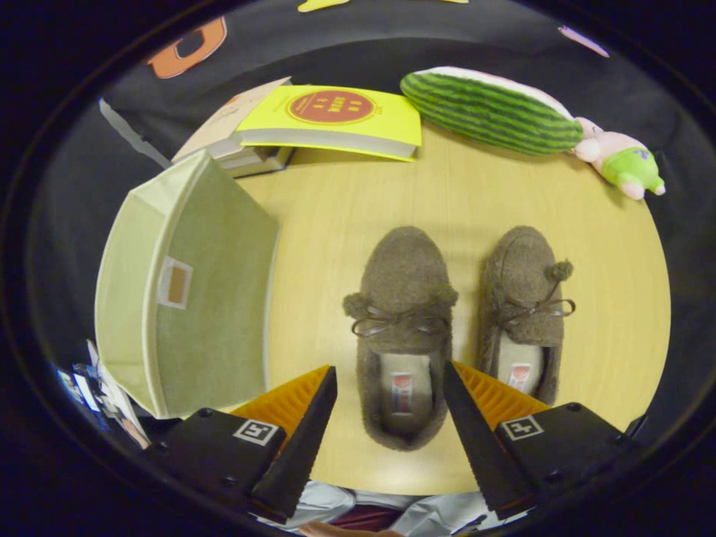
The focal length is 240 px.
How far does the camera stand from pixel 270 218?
0.306 m

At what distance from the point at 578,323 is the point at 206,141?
0.622 m

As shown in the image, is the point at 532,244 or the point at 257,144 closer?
the point at 532,244

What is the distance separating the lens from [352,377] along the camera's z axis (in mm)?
237

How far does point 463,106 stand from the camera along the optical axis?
0.809 feet

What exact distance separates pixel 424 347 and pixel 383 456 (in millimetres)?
185

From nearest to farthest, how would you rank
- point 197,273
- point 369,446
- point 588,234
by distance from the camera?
point 197,273 → point 369,446 → point 588,234

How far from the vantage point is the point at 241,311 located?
23.9 cm

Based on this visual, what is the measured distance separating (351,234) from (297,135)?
0.606ft

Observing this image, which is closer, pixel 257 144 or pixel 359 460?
pixel 359 460

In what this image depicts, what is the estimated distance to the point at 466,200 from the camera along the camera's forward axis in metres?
0.293

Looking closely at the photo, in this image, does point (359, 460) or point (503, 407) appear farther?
point (359, 460)

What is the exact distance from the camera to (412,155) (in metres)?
0.344

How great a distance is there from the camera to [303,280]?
295 millimetres

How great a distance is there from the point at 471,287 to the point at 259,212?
10.58 inches

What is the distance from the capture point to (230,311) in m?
0.221

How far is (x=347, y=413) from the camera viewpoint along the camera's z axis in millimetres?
221

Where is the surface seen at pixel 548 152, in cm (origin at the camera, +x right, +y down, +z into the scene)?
(28.9, -21.8, 25.3)

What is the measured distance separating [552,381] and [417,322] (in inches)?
5.45

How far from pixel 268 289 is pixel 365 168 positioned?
9.65 inches

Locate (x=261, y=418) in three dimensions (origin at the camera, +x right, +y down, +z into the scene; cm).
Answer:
(-4.5, 7.3, 8.1)

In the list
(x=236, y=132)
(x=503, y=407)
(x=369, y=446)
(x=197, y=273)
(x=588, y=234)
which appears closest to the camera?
(x=503, y=407)

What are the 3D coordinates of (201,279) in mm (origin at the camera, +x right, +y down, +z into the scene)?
(-138, 9, 184)
